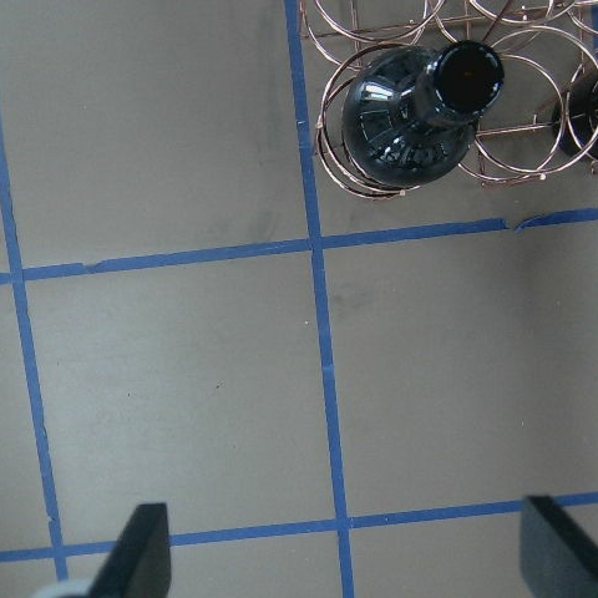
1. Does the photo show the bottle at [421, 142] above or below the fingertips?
above
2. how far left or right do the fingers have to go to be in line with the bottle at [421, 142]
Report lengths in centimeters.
right by 5.0 cm
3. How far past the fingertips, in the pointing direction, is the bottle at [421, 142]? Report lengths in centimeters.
around 14.5 cm
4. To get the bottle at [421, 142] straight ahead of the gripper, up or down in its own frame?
up
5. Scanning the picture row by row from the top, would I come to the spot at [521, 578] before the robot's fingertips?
no
